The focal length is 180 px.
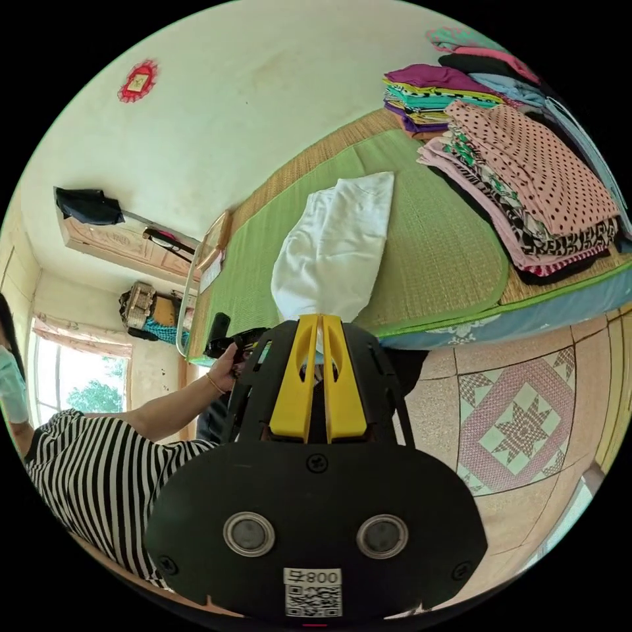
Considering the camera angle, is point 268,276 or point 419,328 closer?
point 419,328

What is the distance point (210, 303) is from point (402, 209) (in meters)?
0.982

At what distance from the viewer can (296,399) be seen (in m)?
0.068

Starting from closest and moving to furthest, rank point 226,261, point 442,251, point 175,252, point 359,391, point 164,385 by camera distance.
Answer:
1. point 359,391
2. point 442,251
3. point 226,261
4. point 175,252
5. point 164,385

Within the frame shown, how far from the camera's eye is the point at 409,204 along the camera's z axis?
34.4cm

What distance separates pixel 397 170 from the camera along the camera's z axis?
0.374m

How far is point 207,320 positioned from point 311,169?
0.884 meters

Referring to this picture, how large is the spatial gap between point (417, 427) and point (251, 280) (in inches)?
37.23

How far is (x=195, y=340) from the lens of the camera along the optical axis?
37.49 inches

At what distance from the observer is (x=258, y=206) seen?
0.814 meters

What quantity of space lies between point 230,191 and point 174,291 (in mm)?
1819

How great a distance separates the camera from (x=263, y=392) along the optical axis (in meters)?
0.069

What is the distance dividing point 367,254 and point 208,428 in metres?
0.620

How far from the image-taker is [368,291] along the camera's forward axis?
1.135 ft

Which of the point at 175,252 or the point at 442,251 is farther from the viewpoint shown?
the point at 175,252

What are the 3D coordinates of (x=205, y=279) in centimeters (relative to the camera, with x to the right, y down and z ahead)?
(-71.6, -26.0, 102.4)

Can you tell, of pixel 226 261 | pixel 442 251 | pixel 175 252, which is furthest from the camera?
pixel 175 252

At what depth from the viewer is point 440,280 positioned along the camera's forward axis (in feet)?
0.921

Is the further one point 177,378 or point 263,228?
point 177,378

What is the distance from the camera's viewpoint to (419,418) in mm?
685

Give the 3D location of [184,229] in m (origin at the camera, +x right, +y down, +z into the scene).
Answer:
(-1.043, -0.703, 1.097)

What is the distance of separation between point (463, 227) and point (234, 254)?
937mm

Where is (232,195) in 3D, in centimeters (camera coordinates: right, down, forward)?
(-54.3, -77.7, 92.4)
